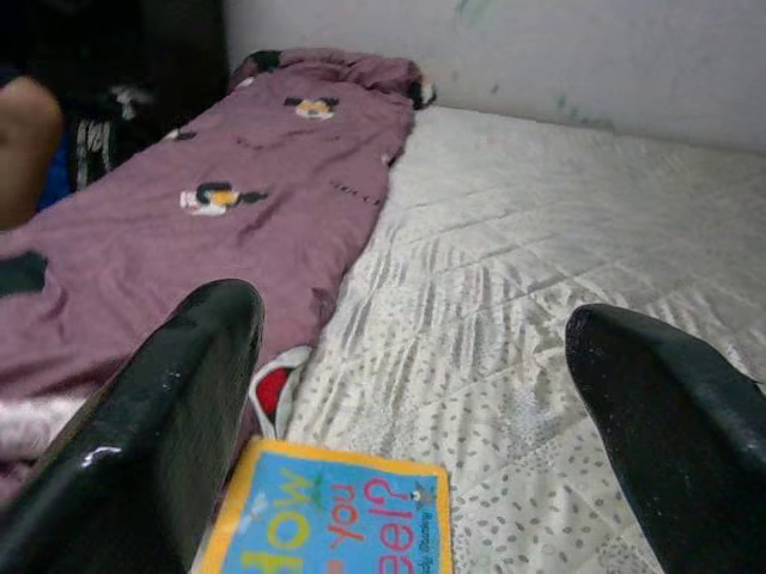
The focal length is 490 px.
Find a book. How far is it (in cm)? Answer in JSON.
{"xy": [330, 520], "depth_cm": 39.5}
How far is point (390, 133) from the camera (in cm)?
108.0
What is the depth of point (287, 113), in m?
1.118
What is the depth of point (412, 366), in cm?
55.3
